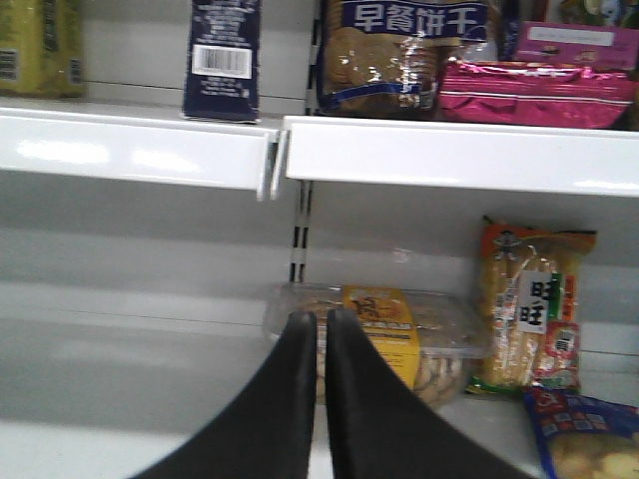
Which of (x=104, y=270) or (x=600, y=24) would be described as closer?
(x=600, y=24)

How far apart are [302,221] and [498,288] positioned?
9.64 inches

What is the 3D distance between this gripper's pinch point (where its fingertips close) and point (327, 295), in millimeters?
469

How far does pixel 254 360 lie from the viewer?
0.601 m

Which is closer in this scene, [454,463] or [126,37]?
[454,463]

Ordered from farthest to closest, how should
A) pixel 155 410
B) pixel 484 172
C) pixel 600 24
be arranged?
pixel 155 410
pixel 600 24
pixel 484 172

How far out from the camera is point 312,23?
22.31 inches

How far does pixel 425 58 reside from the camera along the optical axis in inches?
18.51

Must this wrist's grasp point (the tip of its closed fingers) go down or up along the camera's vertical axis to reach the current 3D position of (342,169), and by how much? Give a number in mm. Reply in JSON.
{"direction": "up", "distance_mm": 57}

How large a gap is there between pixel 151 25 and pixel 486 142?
470mm

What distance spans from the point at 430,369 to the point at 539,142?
31.4 centimetres

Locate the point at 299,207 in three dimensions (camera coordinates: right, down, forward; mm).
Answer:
(-25, -22, 616)

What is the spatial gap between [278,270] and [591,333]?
0.406m

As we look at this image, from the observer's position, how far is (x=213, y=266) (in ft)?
2.092

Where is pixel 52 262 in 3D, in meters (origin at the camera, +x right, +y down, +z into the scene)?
(-0.345, 0.050, 0.646)

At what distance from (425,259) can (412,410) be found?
1.842 ft

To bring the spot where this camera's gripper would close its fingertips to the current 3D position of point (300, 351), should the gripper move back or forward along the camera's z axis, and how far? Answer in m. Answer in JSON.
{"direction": "back", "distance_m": 0.027}

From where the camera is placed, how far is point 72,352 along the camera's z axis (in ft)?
1.948

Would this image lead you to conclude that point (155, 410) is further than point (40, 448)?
Yes

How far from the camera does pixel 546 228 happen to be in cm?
60.3

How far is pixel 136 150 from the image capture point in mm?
255

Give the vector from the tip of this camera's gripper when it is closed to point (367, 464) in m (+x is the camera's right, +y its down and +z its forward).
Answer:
(0.006, -0.001, -0.060)

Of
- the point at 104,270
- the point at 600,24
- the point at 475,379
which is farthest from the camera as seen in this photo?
the point at 104,270

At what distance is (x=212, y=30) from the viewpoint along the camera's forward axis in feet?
0.871

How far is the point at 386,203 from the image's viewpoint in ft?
1.999

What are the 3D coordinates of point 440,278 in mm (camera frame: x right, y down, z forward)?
(154, 69, 628)

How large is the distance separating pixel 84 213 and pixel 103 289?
0.103m
